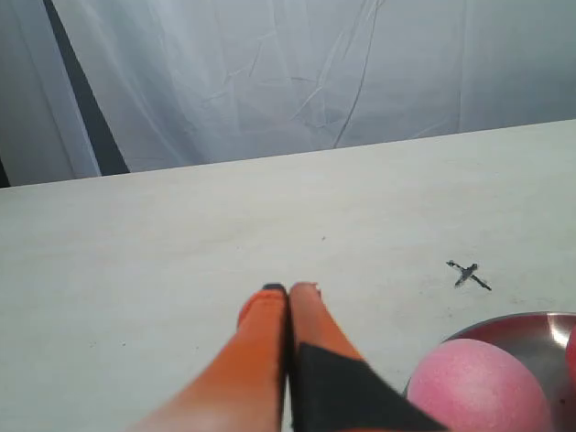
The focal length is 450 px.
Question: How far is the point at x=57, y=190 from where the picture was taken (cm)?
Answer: 66.9 cm

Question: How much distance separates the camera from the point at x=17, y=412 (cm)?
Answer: 34.4 cm

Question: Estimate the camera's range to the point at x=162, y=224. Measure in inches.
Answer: 22.0 in

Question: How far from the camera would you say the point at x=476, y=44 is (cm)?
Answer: 74.7 cm

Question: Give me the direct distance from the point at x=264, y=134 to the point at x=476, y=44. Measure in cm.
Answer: 38.7 cm

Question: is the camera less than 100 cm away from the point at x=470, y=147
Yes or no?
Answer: Yes

